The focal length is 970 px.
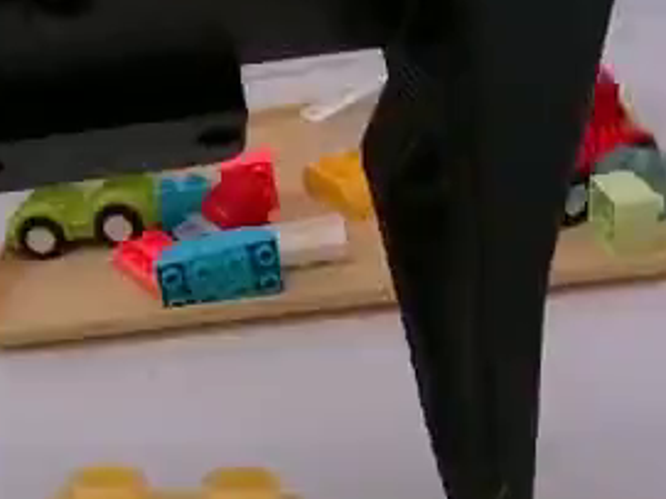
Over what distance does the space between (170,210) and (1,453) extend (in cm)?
19.6

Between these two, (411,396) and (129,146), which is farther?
(411,396)

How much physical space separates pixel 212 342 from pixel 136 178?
15.1 centimetres

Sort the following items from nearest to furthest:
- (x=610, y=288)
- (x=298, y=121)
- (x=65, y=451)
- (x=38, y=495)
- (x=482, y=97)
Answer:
(x=482, y=97)
(x=38, y=495)
(x=65, y=451)
(x=610, y=288)
(x=298, y=121)

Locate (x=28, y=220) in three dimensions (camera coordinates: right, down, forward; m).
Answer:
(-0.180, -0.018, 0.554)

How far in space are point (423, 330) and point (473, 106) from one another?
40 mm

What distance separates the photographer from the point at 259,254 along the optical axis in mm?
481

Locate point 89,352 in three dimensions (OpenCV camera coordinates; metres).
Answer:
(-0.122, 0.052, 0.473)

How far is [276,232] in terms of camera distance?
0.52 meters

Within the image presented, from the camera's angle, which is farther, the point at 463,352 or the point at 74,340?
the point at 74,340

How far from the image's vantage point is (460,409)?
0.412 feet

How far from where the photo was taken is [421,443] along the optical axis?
0.39 metres

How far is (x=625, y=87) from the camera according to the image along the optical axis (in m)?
0.69

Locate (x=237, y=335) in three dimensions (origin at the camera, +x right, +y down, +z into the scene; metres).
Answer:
(-0.048, 0.042, 0.472)

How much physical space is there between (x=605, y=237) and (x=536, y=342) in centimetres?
38.7

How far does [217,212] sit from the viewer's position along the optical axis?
1.784 ft

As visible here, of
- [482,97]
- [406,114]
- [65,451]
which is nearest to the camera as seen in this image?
[482,97]

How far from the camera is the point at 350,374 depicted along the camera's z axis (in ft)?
1.42

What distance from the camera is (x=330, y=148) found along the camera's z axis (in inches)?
25.76

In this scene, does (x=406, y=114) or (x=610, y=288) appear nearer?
(x=406, y=114)

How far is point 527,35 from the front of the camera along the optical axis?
4.55 inches

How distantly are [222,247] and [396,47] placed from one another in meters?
0.34

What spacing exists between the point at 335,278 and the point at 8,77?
1.207 ft
